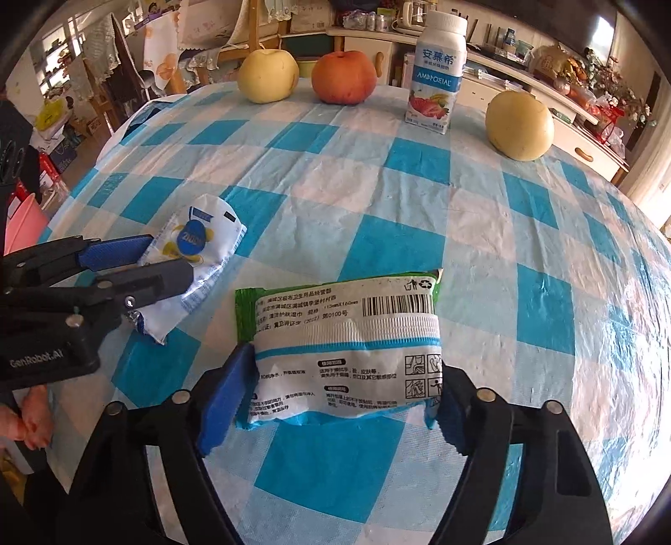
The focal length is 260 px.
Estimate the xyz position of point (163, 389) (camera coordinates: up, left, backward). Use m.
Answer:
(-0.061, 0.095, -0.109)

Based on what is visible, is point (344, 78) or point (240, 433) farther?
point (344, 78)

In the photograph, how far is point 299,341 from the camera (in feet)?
0.323

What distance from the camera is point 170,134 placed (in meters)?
0.252

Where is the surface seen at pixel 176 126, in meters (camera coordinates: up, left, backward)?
(0.211, 0.226, -0.264)

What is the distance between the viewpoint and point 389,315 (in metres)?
0.096

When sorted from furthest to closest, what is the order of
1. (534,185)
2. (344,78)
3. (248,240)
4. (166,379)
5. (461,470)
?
(344,78), (534,185), (248,240), (166,379), (461,470)

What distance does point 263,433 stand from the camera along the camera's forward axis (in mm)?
102

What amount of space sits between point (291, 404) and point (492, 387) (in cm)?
10.1

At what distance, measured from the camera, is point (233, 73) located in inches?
49.75

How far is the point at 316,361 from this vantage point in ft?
0.310

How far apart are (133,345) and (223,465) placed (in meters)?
0.091

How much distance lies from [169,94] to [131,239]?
1.448m

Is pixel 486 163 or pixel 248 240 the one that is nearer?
pixel 248 240

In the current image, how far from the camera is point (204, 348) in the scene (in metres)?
0.122

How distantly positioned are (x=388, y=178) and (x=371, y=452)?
179 millimetres

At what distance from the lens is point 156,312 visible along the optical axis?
112mm

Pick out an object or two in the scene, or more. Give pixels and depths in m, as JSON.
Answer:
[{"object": "yellow pear", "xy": [268, 75], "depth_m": 0.227}, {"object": "yogurt bottle", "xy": [436, 71], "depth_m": 0.171}, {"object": "green-and-white wipes packet", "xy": [347, 348], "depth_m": 0.093}]
